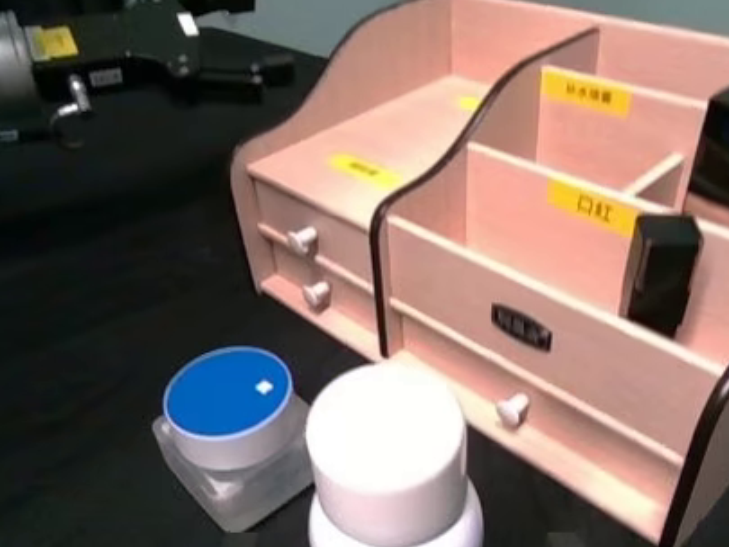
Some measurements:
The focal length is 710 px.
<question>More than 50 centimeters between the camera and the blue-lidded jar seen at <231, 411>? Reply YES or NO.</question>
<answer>NO</answer>
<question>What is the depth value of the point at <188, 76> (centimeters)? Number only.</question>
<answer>41.8</answer>
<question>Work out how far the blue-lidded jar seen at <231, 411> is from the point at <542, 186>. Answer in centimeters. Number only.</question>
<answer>16.9</answer>
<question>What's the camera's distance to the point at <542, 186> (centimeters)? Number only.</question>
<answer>32.4</answer>
